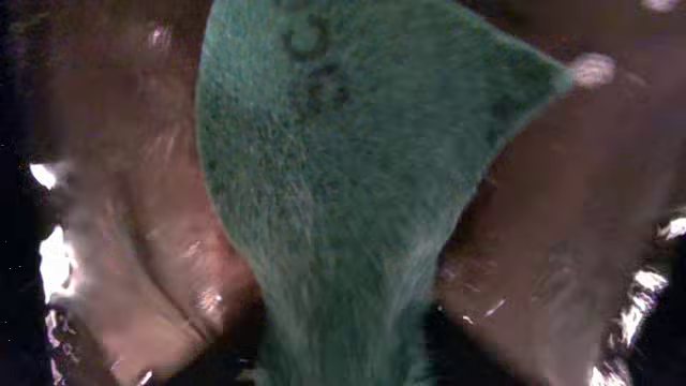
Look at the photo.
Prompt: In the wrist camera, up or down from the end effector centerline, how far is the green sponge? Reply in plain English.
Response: About 57 millimeters up.

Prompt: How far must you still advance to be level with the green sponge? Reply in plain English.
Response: Roughly 10 millimeters ahead of the tips.

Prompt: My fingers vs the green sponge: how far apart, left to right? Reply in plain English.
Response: Approximately 6 millimeters to the right.

